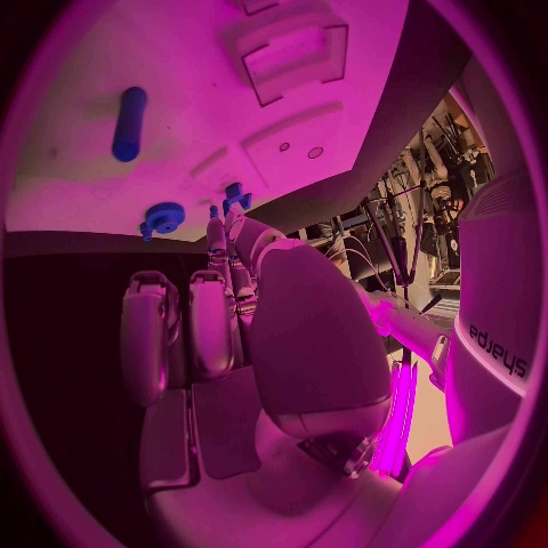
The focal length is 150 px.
Operator: Find out if the point at 299,195 is farther than 0.8 m from the camera
Robot: no
Operator: What depth would a depth sensor at the camera report for the point at 384,168?
Robot: The estimated depth of the point at 384,168 from the camera is 0.273 m.
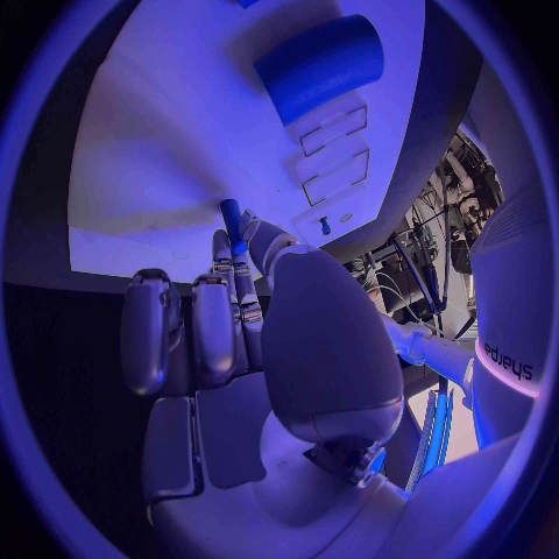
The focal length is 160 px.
Operator: Find out if the point at 408,245 is farther than 0.49 m from the camera
Robot: yes
Operator: What depth would a depth sensor at the camera report for the point at 198,207?
Robot: The estimated depth of the point at 198,207 from the camera is 0.136 m.
